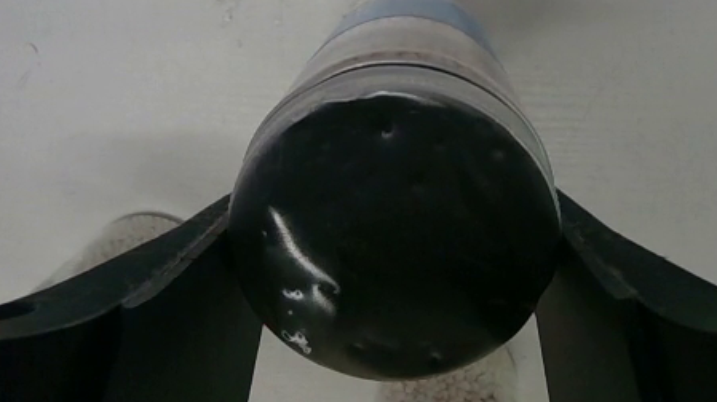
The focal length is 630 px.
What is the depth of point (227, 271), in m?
0.11
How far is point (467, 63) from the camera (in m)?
0.13
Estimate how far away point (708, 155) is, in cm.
25.3
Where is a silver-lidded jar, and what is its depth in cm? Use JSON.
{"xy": [395, 219], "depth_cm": 10.2}
